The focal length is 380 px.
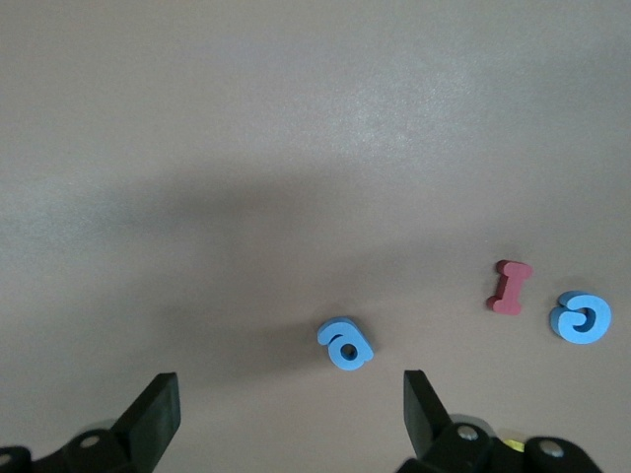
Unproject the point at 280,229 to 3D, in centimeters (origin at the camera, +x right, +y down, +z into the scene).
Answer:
(-2.1, -0.5, 22.1)

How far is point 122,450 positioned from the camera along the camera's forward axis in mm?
104

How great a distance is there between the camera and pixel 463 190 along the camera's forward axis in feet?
0.717

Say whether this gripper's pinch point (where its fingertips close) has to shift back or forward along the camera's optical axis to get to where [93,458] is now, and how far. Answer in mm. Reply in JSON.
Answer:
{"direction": "back", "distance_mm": 68}

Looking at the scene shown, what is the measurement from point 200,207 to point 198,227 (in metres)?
0.012

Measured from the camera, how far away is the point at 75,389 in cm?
23.8

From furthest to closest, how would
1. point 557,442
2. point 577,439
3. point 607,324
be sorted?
point 577,439
point 607,324
point 557,442

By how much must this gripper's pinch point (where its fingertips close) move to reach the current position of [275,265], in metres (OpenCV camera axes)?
(-0.014, -0.044, 0.061)

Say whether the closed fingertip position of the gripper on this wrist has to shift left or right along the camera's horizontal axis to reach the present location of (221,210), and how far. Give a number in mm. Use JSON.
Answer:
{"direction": "left", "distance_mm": 44}

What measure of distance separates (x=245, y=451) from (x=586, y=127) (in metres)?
0.286

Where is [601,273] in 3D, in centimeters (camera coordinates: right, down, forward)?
(17.3, 2.2, 23.0)

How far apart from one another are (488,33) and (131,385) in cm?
29.3

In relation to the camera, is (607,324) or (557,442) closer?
(557,442)

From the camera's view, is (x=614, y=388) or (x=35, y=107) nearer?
(x=35, y=107)

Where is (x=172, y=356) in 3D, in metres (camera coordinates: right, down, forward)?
(-0.090, 0.073, 0.235)

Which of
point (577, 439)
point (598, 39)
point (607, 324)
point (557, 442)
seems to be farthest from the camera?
point (577, 439)

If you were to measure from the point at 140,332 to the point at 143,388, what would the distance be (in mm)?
38

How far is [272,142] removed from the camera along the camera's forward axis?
0.211m

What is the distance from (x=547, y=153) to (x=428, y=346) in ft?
0.437

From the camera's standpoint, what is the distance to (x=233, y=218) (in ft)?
0.719

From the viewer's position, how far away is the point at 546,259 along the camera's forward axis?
0.747 feet

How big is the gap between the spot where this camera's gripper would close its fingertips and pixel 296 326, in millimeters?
69

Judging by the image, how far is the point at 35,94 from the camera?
0.669 ft

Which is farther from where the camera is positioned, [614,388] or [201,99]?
[614,388]

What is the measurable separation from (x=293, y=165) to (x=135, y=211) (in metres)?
0.094

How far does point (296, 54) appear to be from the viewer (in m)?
0.203

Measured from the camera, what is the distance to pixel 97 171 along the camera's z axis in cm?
21.2
